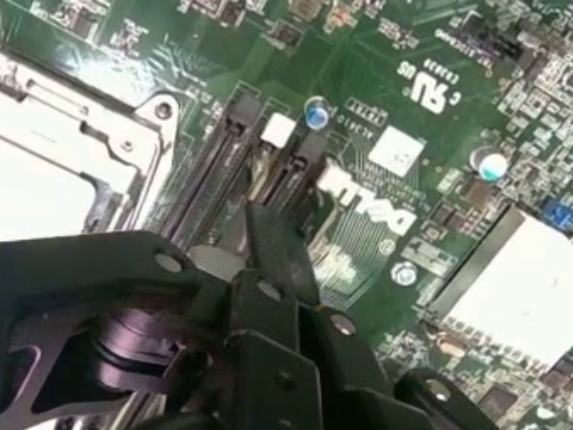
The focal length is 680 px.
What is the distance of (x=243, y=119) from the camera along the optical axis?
0.182 m

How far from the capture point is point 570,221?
8.71 inches

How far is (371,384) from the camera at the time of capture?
11.7 centimetres

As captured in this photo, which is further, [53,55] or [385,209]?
[385,209]

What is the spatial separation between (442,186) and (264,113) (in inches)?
2.55

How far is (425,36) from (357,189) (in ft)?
0.156

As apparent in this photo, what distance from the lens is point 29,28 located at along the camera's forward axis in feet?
0.607

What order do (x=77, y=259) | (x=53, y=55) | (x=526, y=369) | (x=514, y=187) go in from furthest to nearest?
(x=526, y=369) > (x=514, y=187) > (x=53, y=55) > (x=77, y=259)

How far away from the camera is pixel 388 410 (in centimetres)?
10.3

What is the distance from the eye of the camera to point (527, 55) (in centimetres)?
20.0

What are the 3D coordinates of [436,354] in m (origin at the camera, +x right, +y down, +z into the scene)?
(0.052, 0.049, 0.239)

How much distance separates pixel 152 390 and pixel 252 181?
0.103m

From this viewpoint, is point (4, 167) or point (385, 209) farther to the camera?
point (385, 209)

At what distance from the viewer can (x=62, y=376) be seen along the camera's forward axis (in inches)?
4.05

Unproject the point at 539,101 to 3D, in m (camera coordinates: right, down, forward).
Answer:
(0.072, -0.032, 0.205)

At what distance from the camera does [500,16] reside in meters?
0.195

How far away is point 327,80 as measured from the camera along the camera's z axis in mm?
198

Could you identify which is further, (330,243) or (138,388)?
(330,243)

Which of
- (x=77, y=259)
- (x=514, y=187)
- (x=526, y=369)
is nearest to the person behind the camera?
(x=77, y=259)

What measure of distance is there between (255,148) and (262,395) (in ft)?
0.393

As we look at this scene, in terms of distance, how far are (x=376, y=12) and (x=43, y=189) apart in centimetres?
10.7

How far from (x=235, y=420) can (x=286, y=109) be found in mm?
130

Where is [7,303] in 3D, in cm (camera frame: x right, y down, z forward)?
(-3.6, 1.1, 8.4)
